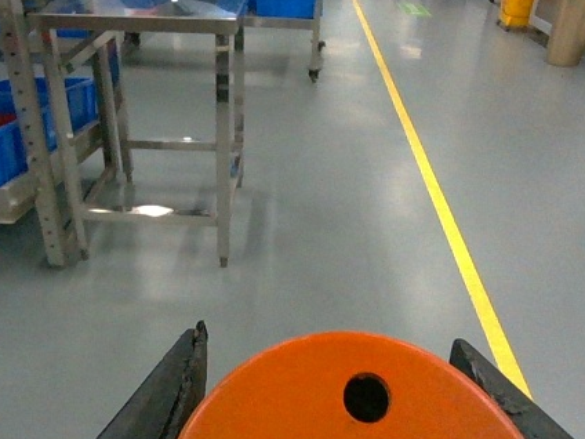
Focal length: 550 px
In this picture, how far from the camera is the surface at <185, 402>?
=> It's roughly 0.08 m from the lens.
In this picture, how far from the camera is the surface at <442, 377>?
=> It's roughly 0.07 m from the lens.
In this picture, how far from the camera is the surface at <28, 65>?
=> It's roughly 1.43 m from the lens.
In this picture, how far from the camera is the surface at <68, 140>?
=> It's roughly 1.60 m from the lens.
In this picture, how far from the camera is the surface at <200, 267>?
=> It's roughly 1.84 m from the lens.
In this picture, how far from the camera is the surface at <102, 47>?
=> It's roughly 2.00 m from the lens.
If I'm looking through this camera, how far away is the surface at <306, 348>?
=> Roughly 0.07 m.
